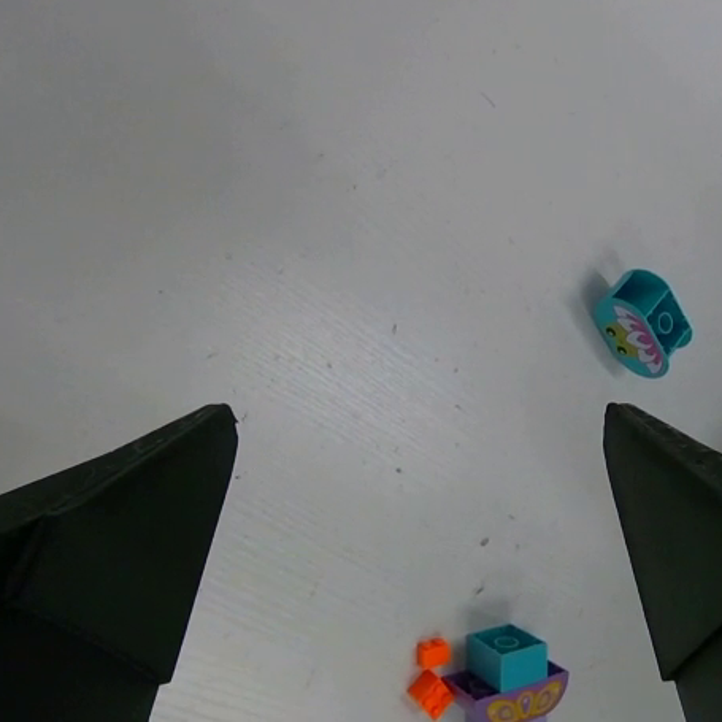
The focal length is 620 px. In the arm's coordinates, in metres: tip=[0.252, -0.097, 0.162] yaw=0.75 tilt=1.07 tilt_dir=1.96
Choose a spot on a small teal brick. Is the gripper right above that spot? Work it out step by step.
Small teal brick: at (506, 657)
Spot straight below the gripper: (241, 408)
Gap right in the picture ~ 0.129 m
Gap up in the picture ~ -0.128 m
Picture right, in the arm's axes = (cos(yaw), sin(yaw)) = (cos(0.75), sin(0.75)) = (0.732, 0.682)
Picture up, in the arm's axes = (-sin(yaw), cos(yaw)) = (-0.682, 0.732)
Move = gap right * picture right + gap up * picture up = 0.129 * (0.732, 0.682) + (-0.128) * (-0.682, 0.732) = (0.182, -0.006) m
Goal = tip + move = (0.252, -0.097) + (0.182, -0.006) = (0.434, -0.103) m
Length of the move = sqrt(0.182**2 + (-0.006)**2) = 0.182 m
Lined up (within 0.02 m)? 0.182 >= 0.02, so no
